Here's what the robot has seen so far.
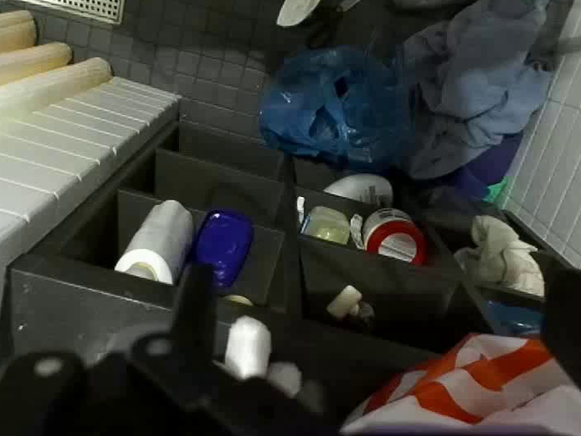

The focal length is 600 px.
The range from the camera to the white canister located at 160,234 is 707 millimetres.
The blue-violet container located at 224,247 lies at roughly 827 millimetres from the camera.
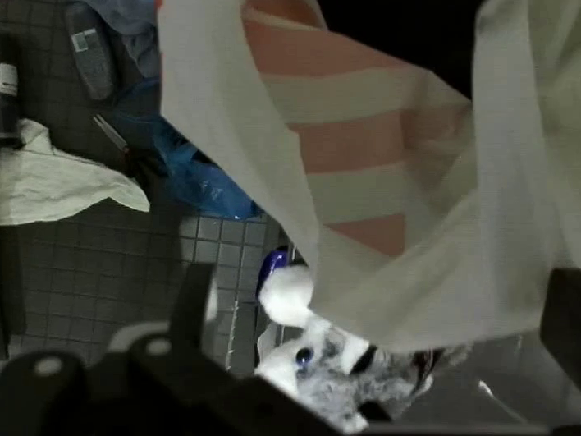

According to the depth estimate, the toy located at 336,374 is 274 millimetres from the camera.
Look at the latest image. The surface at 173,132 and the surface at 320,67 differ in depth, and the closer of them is the surface at 320,67.
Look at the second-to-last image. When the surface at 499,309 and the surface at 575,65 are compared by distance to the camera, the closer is the surface at 499,309.
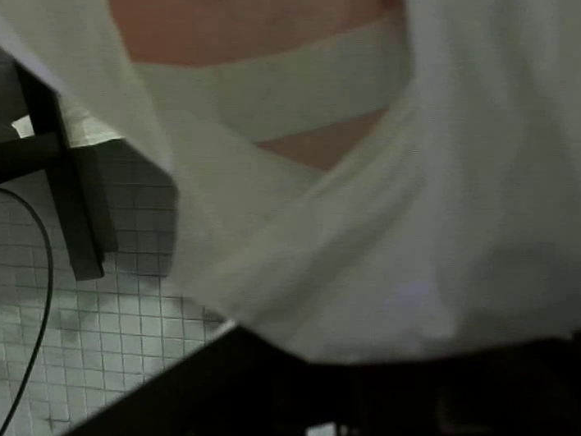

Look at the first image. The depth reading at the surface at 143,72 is 1406 millimetres.
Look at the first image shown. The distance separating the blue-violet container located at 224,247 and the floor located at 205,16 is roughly 753 millimetres.
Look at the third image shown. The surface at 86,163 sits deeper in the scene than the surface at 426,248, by 1205 millimetres.
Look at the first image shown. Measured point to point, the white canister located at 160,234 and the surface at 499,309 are 480 millimetres apart.
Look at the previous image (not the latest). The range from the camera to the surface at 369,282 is 203 millimetres.
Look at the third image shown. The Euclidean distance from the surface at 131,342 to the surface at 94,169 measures 411 millimetres.
